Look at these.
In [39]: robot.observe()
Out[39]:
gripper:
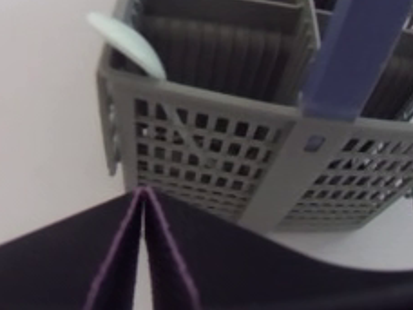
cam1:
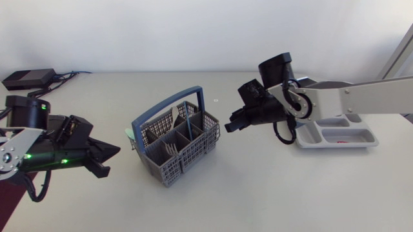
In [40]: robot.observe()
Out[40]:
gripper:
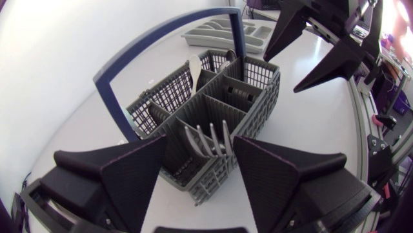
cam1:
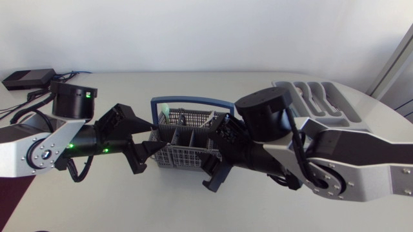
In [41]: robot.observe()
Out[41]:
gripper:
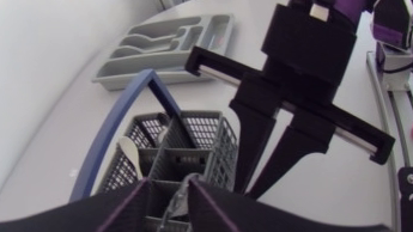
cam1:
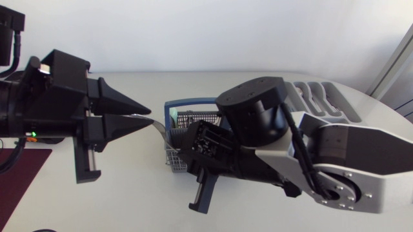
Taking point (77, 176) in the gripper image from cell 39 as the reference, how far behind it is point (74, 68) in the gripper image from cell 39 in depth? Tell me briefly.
0.038 m behind.
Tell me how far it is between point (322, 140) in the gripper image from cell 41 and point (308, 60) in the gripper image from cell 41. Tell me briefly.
Straight line: 0.065 m.
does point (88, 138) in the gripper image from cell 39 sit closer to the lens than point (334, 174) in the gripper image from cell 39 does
Nope.
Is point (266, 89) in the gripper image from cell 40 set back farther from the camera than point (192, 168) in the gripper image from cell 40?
Nope.
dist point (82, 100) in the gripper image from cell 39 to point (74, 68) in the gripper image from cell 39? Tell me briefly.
Straight line: 0.030 m.
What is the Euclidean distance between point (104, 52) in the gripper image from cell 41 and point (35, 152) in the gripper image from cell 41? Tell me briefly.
roughly 0.457 m
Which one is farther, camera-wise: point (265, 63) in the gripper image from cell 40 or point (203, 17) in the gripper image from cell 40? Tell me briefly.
Point (265, 63) in the gripper image from cell 40, by depth.
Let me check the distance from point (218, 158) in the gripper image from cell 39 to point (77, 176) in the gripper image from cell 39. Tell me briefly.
~0.109 m
